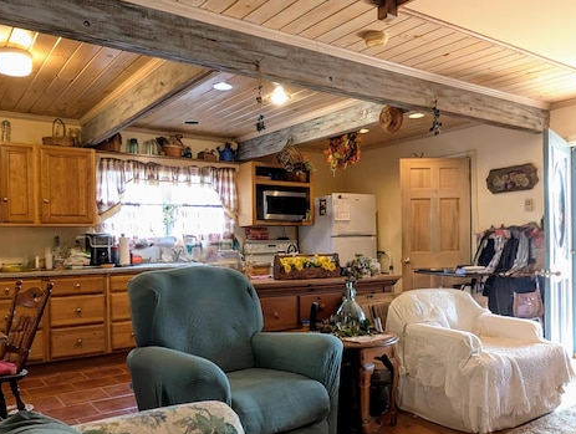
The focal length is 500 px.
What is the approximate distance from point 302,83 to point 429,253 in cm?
318

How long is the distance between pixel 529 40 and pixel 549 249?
7.23 feet

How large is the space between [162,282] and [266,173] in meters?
3.77

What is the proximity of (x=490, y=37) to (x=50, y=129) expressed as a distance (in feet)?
13.9

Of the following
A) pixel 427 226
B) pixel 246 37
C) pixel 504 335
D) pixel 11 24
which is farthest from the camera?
pixel 427 226

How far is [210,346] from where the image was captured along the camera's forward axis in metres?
2.75

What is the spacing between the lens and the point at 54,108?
473 cm

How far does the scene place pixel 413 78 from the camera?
3.70 meters

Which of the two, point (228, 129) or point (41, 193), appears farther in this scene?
point (228, 129)

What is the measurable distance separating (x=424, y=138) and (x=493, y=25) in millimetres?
3372

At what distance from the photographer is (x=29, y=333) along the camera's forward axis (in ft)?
9.25

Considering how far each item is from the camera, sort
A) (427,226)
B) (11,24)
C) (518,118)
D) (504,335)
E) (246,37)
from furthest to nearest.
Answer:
1. (427,226)
2. (518,118)
3. (504,335)
4. (246,37)
5. (11,24)

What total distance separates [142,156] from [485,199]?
3787 mm

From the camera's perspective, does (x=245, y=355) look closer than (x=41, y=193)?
Yes

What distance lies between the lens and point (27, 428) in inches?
34.8

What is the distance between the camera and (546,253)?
15.2ft

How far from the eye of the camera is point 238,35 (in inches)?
110

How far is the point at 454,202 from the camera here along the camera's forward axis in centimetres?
563

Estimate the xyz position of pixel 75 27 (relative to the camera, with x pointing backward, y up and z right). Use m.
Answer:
(-2.23, 0.86, -0.97)

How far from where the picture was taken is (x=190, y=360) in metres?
2.21

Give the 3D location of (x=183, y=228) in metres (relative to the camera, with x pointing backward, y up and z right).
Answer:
(-5.94, -0.13, -1.25)

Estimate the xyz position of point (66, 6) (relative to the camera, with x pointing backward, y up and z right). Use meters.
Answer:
(-2.21, 0.94, -0.99)

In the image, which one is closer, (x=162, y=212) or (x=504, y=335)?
(x=504, y=335)
